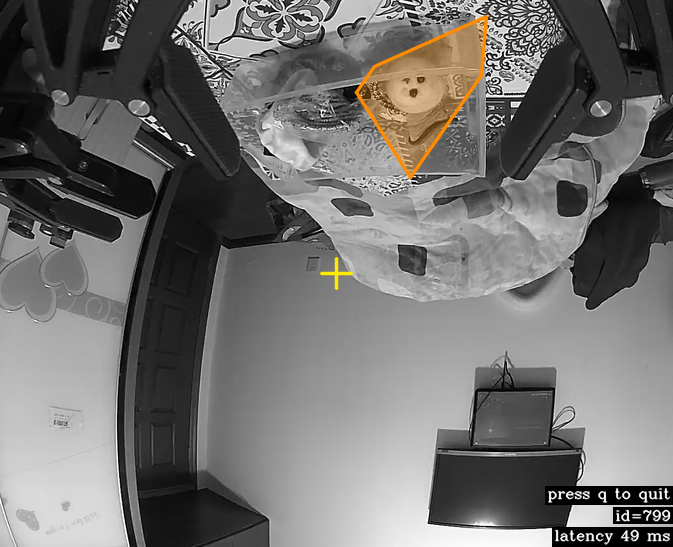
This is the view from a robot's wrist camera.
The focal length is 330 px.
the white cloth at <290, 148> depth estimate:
284 mm.
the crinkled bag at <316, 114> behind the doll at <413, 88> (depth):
39 mm.
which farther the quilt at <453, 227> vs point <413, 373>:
Point <413, 373>.
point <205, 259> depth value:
2323 mm.
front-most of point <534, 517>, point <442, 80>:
Point <442, 80>.
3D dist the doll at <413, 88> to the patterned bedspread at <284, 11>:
139 mm.
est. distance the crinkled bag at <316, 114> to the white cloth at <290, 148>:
43 mm.
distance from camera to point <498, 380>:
1373 mm.
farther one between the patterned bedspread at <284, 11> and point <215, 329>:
Point <215, 329>.
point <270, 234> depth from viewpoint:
2361 mm.
